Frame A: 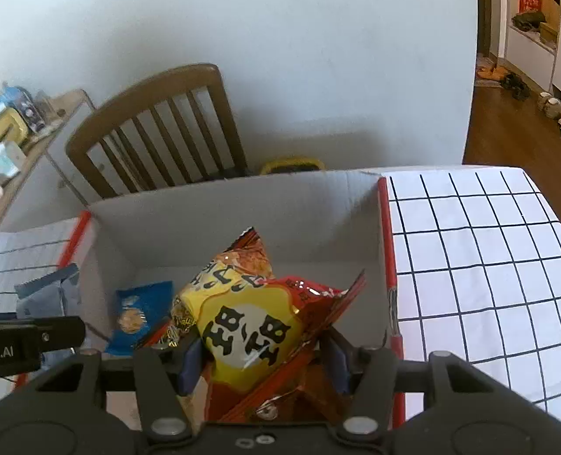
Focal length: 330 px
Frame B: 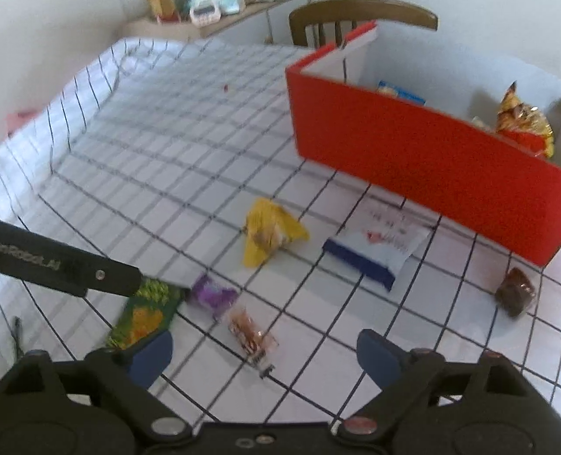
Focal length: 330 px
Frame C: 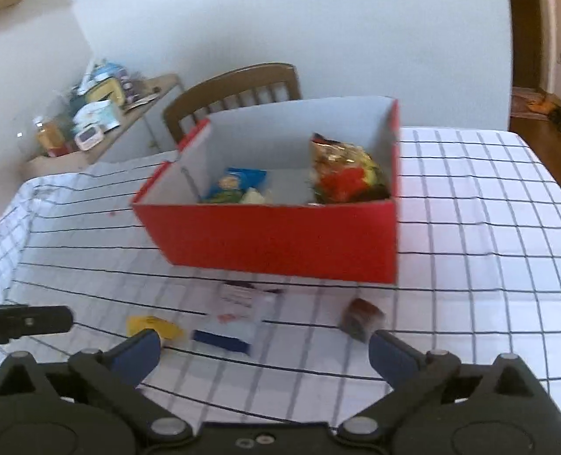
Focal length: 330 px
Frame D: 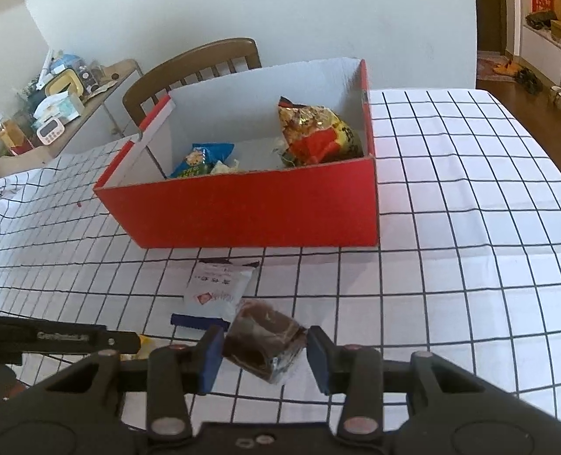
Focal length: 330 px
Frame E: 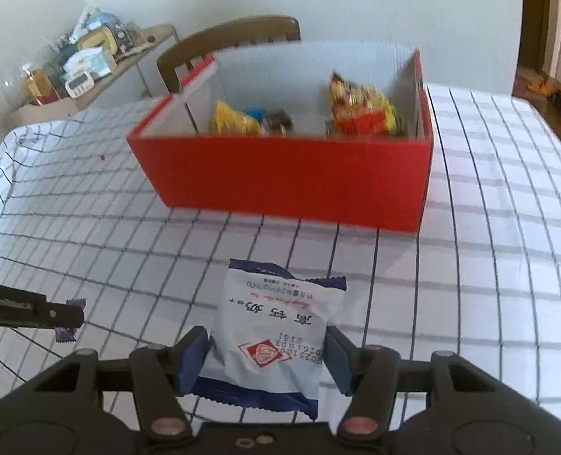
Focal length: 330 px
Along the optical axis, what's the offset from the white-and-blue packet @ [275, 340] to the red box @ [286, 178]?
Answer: 14.2 centimetres.
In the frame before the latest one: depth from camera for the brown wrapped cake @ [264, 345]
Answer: 13.0 centimetres.
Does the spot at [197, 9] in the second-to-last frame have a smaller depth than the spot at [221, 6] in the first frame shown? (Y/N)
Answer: N.
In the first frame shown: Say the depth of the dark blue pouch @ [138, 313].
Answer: 27.5 centimetres.
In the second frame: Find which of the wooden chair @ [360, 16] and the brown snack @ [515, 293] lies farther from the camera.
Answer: The wooden chair.
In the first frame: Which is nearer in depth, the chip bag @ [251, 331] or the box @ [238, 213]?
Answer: The chip bag.
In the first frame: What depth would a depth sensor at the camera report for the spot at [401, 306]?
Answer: 27.3 centimetres.
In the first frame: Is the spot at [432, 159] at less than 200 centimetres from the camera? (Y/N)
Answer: Y.
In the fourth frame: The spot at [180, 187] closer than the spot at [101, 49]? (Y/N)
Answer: Y.
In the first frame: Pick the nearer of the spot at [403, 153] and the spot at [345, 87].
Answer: The spot at [345, 87].
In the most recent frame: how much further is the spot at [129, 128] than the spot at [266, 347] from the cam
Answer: 42.9 centimetres.
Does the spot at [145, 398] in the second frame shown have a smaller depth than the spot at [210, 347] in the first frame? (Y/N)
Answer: Y.
